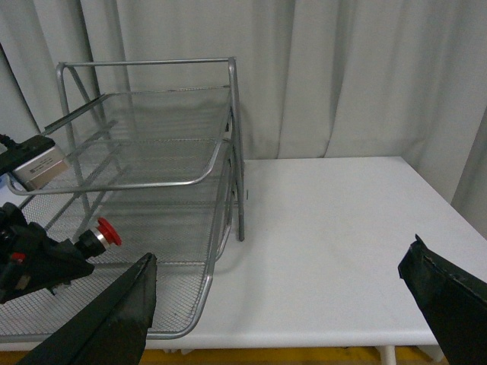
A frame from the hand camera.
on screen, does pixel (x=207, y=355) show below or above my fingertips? below
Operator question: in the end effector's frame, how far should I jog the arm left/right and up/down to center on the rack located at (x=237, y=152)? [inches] left 0.8 inches, down 4.7 inches
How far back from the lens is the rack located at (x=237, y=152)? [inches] ~18.4 inches
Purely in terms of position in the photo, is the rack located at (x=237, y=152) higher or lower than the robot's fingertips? higher
